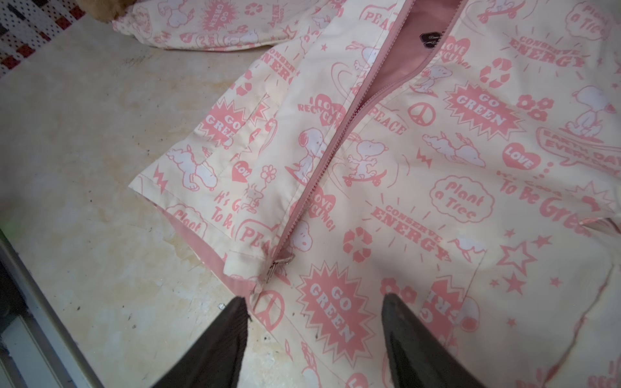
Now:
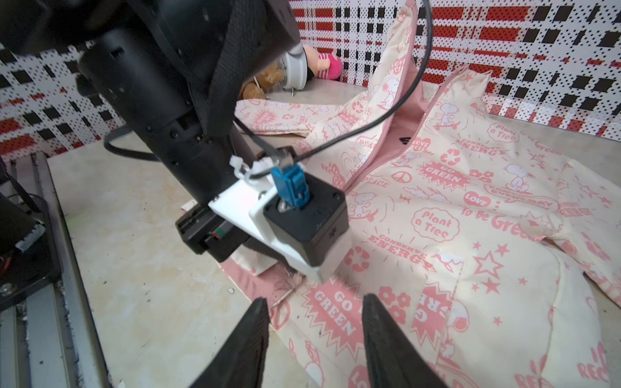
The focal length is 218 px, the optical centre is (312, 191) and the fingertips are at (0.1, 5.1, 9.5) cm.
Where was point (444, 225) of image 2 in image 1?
[473, 203]
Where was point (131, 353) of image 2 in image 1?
[133, 386]
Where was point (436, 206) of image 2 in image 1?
[467, 174]
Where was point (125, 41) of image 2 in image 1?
out of view
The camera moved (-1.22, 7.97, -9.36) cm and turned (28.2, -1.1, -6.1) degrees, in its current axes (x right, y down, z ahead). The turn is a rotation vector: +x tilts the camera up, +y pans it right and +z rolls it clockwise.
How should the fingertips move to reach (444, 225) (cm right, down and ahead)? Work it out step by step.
Match in image 1: (473, 203)
Lens distortion: small
Without the rotation = (473, 203) rotated by (-28.2, 1.1, 6.1) degrees = (503, 348)
Parallax in y = 348 - 225 = 123 px
Pixels from centre = 348 - 191 = 157 px
Depth = (focal length * move down - pixels from centre * move ahead) / parallax = (218 * 7.97 - 157 * (-9.36)) / 123 = (1737.46 - (-1469.52)) / 123 = 3206.98 / 123 = 26.1 cm
Right of the camera ≈ 15.9 cm
Down from the camera ≈ 3.8 cm
Offset = (right, down, depth) - fingertips = (15.9, 3.8, 26.1) - (0.1, 5.1, 9.5) = (15.8, -1.3, 16.6) cm
If I closed now, would that point be between the fingertips? no
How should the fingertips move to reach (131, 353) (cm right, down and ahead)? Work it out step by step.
Match in image 1: (133, 386)
Lens distortion: small
Without the rotation = (133, 386) rotated by (-28.2, 1.1, 6.1) degrees = (-92, 707)
Parallax in y = 707 - 353 = 354 px
Pixels from centre = 707 - 191 = 516 px
Depth = (focal length * move down - pixels from centre * move ahead) / parallax = (218 * 7.97 - 516 * (-9.36)) / 354 = (1737.46 - (-4829.76)) / 354 = 6567.22 / 354 = 18.6 cm
Right of the camera ≈ -15.6 cm
Down from the camera ≈ 13.0 cm
Offset = (right, down, depth) - fingertips = (-15.6, 13.0, 18.6) - (0.1, 5.1, 9.5) = (-15.7, 7.9, 9.1) cm
If I closed now, would that point be between the fingertips? no
